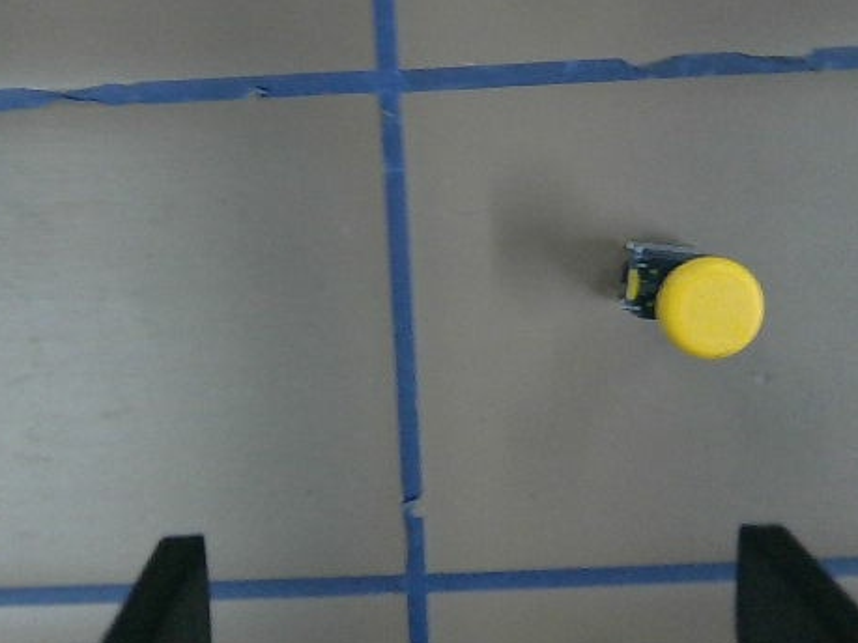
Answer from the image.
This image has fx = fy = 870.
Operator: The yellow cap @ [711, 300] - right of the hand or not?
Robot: Yep
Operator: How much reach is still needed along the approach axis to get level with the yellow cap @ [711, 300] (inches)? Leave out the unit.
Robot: 6.3
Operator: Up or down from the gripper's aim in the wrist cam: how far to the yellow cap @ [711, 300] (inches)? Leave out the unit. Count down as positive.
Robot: -0.7
